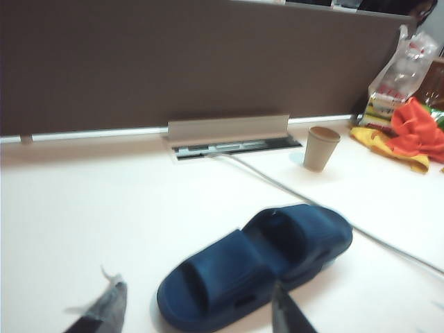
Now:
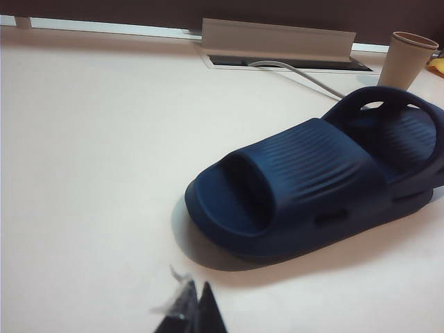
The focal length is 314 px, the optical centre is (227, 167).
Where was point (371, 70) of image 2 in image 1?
[301, 145]
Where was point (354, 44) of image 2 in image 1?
[289, 120]
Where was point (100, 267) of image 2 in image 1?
out of view
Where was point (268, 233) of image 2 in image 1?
[205, 318]
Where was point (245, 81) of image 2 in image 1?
[201, 174]
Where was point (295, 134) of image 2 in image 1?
[225, 245]
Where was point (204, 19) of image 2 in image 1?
[169, 123]
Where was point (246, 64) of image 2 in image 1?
[203, 156]
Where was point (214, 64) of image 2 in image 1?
[179, 159]
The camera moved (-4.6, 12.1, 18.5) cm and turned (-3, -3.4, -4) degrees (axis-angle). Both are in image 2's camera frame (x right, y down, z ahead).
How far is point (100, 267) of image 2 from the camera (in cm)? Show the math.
In image 1: out of view, so can't triangulate
Depth by eye ≈ 22.4 cm
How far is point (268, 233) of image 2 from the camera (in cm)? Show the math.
In image 1: (205, 318)
Lens distortion: small
With the camera's turn undone = (205, 318) rotated by (3, 3.4, 4) degrees = (214, 297)
Parallax in y = 297 − 233 = 64 px
Pixels from centre = 297 − 167 = 130 px
Depth = (focal length × move down − pixels from centre × move ahead) / parallax = (314 × 12.1 − 130 × 18.5) / 64 = (3799.4 − 2405) / 64 = 1394.4 / 64 = 21.8 cm
